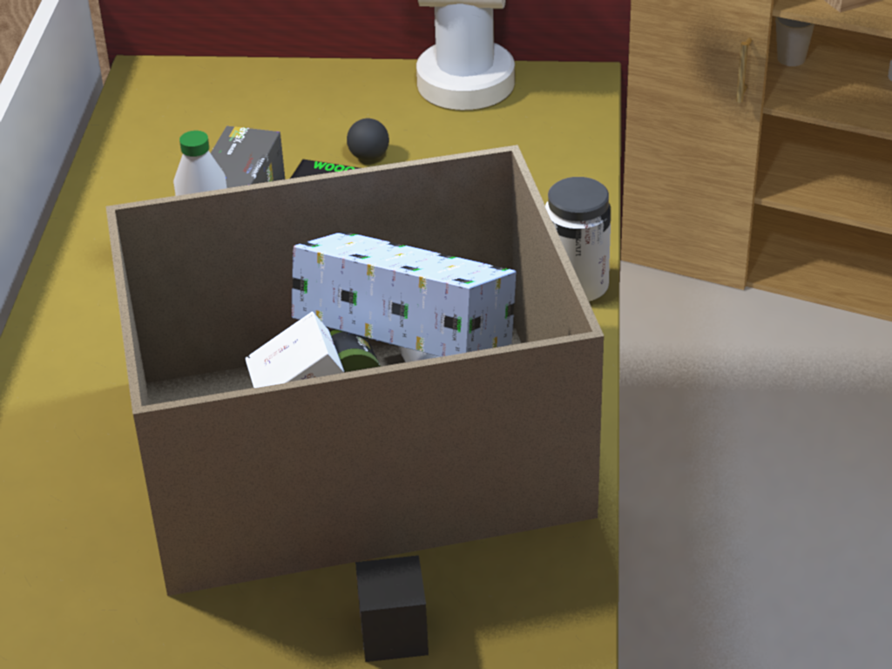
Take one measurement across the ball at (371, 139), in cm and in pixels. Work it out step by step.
Actual size ≈ 4.9 cm
Opposite edges: (347, 139), (388, 139)
Size in pixels = 388 − 347 = 41 px
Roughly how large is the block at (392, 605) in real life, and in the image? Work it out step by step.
Actual size ≈ 8.6 cm
Opposite edges: (387, 558), (398, 658)
Size in pixels = √((398 − 387)² + (658 − 558)²) = 101 px
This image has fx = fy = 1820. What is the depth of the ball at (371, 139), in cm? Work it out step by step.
Distance from the camera = focal length × actual size / size in pixels = 1820 × 4.9 / 41 = 217.5 cm
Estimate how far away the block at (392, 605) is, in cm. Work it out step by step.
Distance from the camera = focal length × actual size / size in pixels = 1820 × 8.6 / 101 = 155.0 cm
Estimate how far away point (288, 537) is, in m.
1.613
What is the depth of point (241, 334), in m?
1.834
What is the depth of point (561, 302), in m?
1.653
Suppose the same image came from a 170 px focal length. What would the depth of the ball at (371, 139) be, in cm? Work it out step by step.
Distance from the camera = focal length × actual size / size in pixels = 170 × 4.9 / 41 = 20.3 cm
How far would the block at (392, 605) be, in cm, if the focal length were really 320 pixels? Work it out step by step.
Distance from the camera = focal length × actual size / size in pixels = 320 × 8.6 / 101 = 27.2 cm
